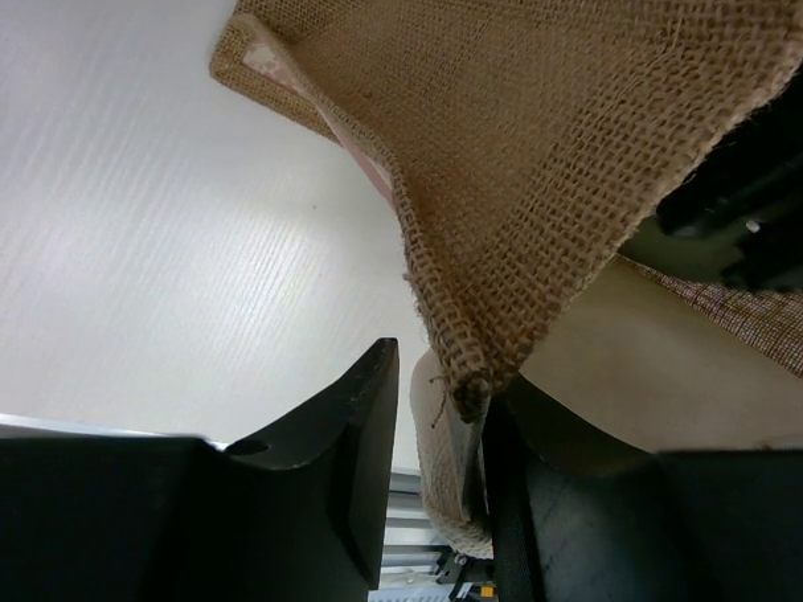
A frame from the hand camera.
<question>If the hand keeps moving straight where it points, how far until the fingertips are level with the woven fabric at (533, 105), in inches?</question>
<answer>approx. 0.7 in</answer>
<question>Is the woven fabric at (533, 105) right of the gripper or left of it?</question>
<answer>right</answer>
